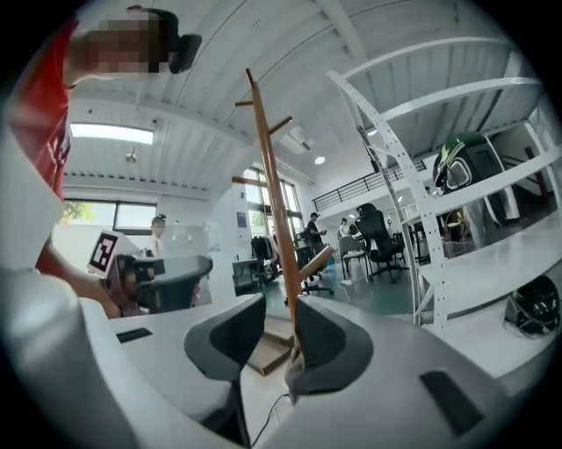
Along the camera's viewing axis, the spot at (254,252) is 3.68 m out.
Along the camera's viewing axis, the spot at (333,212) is 6.64 m out.
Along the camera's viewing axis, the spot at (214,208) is 3.11 m out.
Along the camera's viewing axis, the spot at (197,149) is 1.81 m out.
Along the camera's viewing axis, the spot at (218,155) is 2.09 m out.
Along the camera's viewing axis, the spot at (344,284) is 2.02 m out.
